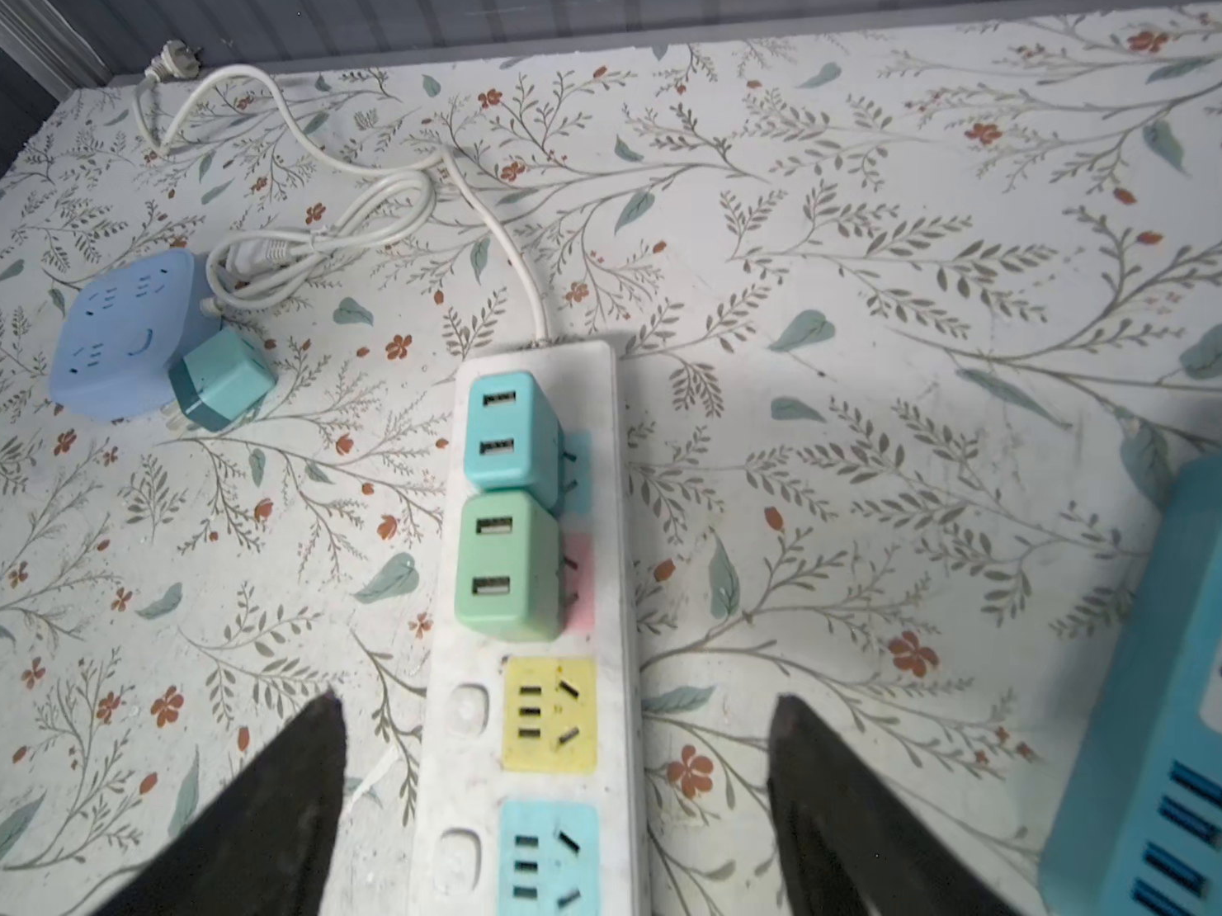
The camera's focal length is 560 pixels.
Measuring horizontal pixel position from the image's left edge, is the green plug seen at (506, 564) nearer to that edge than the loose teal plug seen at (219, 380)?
no
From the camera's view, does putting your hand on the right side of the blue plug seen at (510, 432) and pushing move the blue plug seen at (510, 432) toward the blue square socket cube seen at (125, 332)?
yes
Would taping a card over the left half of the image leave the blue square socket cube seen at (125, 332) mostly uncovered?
no
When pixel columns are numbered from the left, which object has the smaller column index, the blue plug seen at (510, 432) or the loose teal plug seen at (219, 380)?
the loose teal plug
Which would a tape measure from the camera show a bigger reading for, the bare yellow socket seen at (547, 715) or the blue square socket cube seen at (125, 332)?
the blue square socket cube
